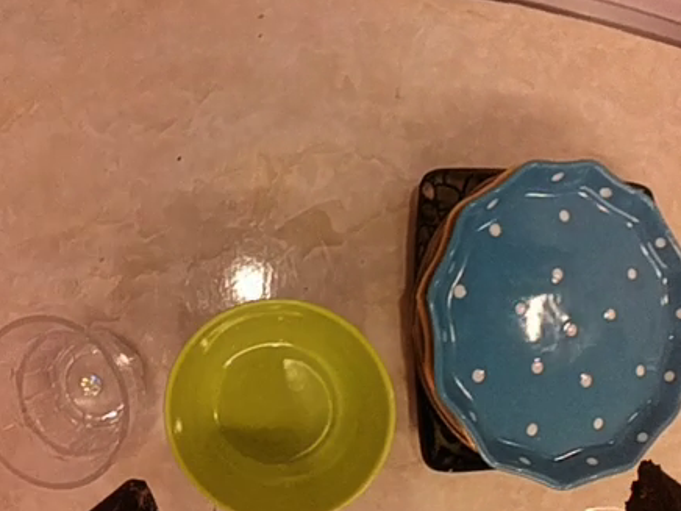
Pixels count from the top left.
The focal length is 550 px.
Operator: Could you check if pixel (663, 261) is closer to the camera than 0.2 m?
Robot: no
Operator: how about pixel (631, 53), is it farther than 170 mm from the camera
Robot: yes
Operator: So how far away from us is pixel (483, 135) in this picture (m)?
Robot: Somewhere near 0.376 m.
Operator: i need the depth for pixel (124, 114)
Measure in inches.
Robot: 13.4 in, roughly.
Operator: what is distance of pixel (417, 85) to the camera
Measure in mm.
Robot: It's about 372 mm away.
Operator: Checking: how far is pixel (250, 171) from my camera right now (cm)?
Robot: Its depth is about 34.8 cm.
